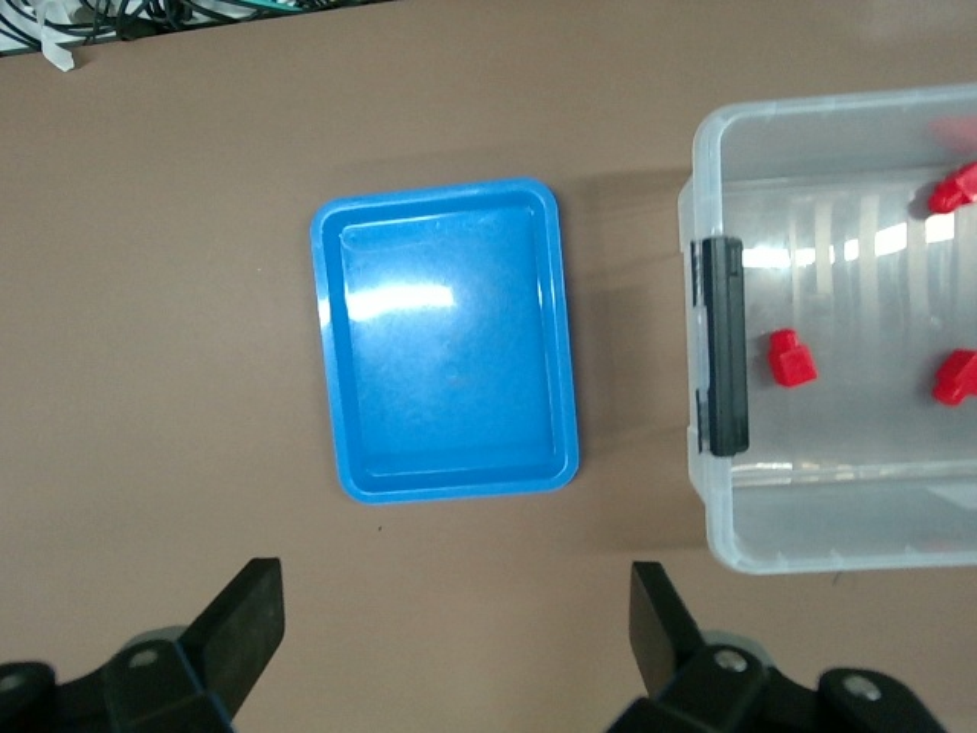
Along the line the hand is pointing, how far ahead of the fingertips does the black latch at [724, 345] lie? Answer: 31.8 centimeters
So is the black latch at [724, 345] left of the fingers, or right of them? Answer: right
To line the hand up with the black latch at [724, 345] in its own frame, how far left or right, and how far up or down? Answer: right: 19.6 centimeters, then up: 5.7 centimeters
